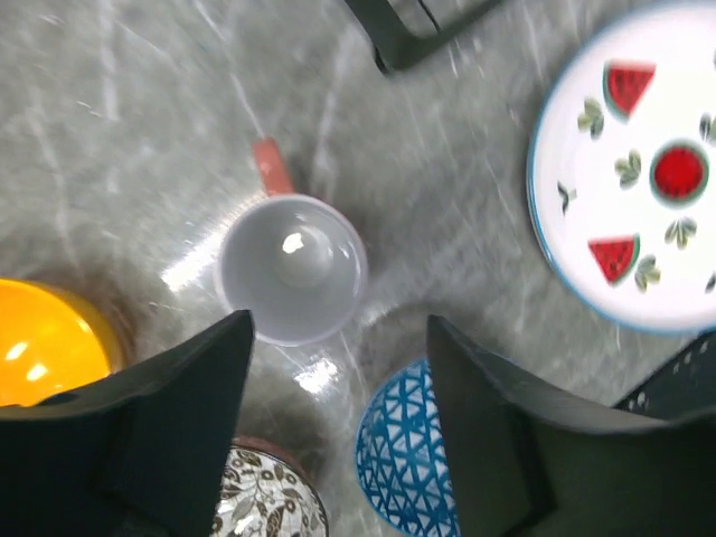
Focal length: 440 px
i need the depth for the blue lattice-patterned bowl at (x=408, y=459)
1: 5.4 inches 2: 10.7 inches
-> 2: 10.7 inches
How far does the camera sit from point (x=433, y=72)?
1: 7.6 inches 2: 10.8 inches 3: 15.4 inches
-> 2: 10.8 inches
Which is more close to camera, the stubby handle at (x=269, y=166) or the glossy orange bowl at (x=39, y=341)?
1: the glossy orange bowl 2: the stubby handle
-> 2: the stubby handle
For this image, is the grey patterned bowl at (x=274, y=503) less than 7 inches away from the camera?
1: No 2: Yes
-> 1: No
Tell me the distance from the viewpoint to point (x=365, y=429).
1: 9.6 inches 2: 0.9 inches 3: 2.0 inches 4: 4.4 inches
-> 1: 9.6 inches
